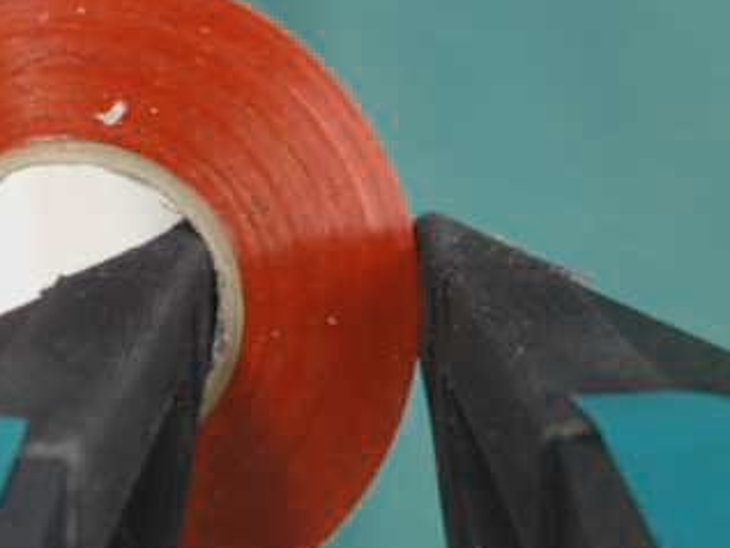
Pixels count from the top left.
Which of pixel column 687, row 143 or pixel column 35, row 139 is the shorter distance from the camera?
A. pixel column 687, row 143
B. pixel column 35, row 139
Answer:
B
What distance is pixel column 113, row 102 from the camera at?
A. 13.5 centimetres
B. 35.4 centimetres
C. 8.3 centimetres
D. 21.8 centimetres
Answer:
A
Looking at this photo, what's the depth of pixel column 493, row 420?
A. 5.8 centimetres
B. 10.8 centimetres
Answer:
B
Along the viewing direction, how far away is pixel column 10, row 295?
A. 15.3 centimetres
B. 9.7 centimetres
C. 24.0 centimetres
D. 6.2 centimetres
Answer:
C
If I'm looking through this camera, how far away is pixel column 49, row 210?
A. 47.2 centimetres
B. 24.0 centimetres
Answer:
B
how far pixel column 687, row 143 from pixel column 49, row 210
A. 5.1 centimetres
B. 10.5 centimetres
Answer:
B
